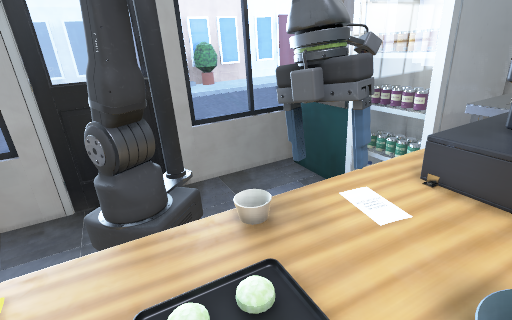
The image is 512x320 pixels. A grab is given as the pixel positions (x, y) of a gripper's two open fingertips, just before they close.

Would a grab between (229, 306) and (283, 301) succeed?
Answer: Yes

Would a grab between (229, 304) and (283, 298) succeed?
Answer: Yes

